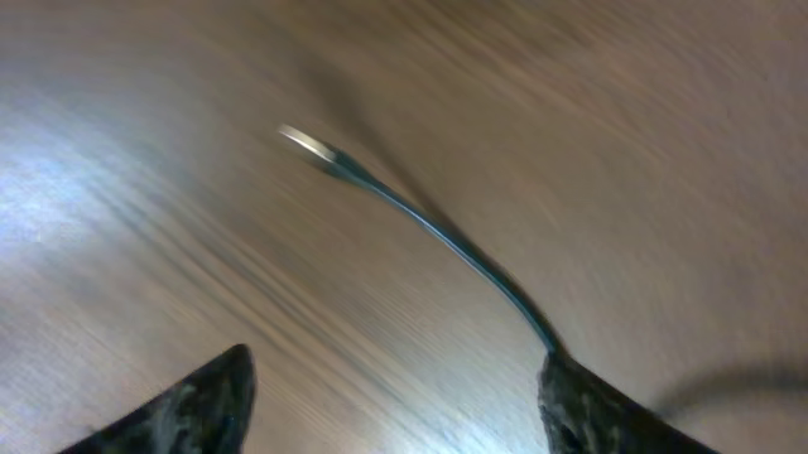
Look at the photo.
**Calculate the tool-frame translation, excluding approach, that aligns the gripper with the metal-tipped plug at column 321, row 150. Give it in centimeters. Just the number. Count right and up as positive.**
(-3.9, 2.1)

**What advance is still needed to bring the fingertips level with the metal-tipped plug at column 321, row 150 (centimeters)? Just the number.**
12.6

